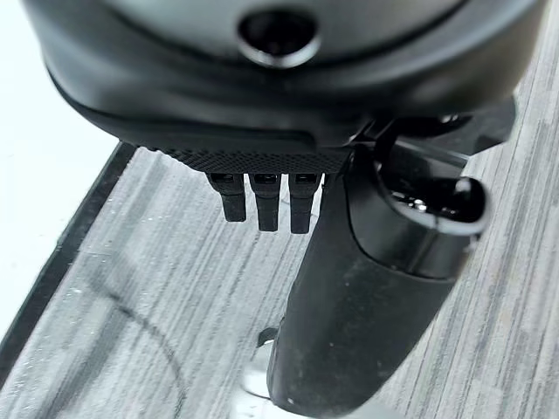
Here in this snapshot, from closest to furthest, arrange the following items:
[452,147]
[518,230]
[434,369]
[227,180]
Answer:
[452,147], [227,180], [434,369], [518,230]

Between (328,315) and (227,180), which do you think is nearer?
(328,315)

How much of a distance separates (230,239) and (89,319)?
0.32 metres

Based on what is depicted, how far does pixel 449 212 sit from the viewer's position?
6.0cm

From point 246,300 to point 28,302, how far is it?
0.42 m

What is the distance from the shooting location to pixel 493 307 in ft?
2.03

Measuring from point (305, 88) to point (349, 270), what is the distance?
0.134 ft

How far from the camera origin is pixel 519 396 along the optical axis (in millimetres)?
585

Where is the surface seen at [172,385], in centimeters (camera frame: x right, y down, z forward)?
(-24.2, 33.6, 53.5)

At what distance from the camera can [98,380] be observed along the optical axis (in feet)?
1.72

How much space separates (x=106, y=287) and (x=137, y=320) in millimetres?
97

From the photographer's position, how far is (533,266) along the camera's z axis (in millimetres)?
644

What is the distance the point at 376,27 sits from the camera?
4.1 centimetres

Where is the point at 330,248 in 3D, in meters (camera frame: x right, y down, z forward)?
(0.010, 0.007, 0.068)

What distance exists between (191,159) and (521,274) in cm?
81.8

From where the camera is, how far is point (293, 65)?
0.150 feet

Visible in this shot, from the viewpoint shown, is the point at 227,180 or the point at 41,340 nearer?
the point at 227,180

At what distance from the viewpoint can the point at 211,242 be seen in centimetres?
59.1

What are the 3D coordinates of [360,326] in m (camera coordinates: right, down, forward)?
(0.018, 0.027, 0.068)

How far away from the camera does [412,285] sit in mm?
59

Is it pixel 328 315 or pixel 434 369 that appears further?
pixel 434 369

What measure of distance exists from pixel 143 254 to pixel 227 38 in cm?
62.4

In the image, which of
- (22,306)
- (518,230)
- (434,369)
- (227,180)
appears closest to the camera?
(227,180)
